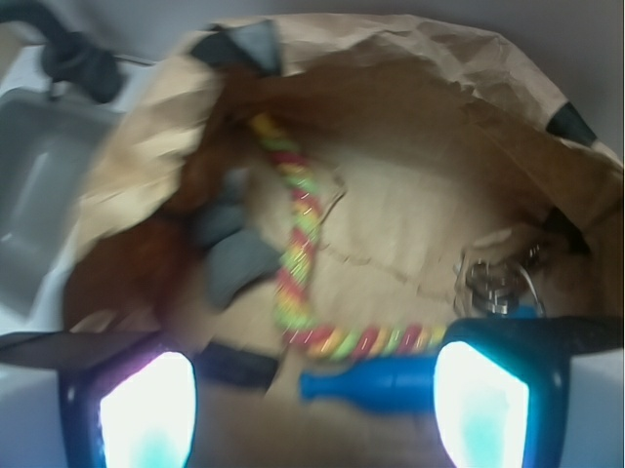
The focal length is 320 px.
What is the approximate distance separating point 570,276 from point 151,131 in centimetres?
24.8

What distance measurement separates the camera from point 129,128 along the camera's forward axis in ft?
0.405

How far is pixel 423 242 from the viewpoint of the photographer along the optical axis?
220 mm

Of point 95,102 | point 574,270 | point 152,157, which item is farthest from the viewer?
point 95,102

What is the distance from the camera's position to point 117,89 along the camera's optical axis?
0.270 m

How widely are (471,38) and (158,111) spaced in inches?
5.43

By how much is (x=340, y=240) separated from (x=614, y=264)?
14.9cm

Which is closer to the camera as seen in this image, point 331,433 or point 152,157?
point 152,157

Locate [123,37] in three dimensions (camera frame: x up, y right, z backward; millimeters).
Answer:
(172, -148, -259)

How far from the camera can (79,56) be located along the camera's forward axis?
0.233 metres

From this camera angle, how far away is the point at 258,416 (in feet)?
0.662

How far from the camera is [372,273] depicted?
21.9cm

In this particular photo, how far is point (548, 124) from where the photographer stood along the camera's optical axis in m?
0.130

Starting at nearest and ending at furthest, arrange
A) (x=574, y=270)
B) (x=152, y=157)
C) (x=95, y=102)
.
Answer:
(x=152, y=157)
(x=574, y=270)
(x=95, y=102)

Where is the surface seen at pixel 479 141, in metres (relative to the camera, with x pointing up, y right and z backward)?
(0.062, 0.116, -0.199)

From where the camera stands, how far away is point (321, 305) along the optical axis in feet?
0.707

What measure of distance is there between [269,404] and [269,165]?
160 mm

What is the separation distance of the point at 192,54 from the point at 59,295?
0.099 meters

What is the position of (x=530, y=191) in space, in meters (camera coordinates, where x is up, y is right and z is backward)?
(0.033, 0.160, -0.211)

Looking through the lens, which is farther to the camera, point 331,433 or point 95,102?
point 95,102

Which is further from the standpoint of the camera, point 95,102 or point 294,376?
point 95,102

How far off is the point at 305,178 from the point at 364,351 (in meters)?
0.115

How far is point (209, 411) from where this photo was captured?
0.204 meters
